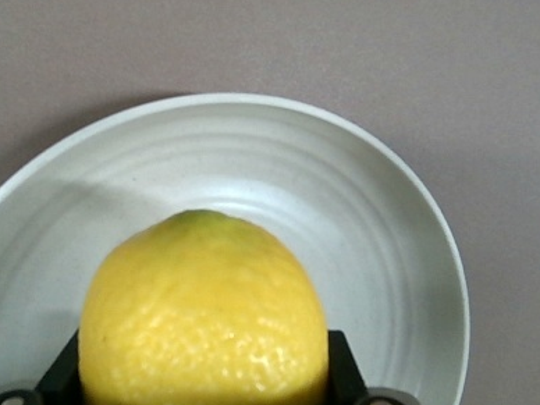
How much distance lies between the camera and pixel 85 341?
0.413 ft

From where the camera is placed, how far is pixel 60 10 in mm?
167

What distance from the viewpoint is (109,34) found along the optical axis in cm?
17.4

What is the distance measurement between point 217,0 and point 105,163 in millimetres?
70

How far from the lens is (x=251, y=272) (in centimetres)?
12.8

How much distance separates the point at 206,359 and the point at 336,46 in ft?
0.439

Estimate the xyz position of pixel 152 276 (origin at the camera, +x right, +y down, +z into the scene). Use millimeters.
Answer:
(-27, 17, 124)

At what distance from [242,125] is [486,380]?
0.179m

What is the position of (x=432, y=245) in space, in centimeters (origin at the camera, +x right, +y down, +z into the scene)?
(6.1, 1.6, 20.7)

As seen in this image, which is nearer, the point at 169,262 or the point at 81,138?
the point at 169,262

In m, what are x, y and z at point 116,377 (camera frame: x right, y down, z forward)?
(-0.034, 0.038, 0.118)

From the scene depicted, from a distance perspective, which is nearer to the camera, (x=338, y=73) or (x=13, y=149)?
(x=13, y=149)

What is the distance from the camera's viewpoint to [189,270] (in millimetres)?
124

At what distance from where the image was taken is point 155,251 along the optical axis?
12.9 cm

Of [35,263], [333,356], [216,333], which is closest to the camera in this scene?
[216,333]

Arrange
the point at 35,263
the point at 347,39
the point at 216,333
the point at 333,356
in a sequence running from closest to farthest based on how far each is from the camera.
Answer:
1. the point at 216,333
2. the point at 333,356
3. the point at 35,263
4. the point at 347,39

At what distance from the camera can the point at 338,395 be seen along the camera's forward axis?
12.7 cm

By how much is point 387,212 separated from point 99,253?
10.4 cm

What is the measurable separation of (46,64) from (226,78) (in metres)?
0.061

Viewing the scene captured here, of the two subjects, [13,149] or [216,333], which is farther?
[13,149]

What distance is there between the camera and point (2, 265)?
6.41 inches

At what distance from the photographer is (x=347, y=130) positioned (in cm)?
18.3

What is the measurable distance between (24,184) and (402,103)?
14.6 cm
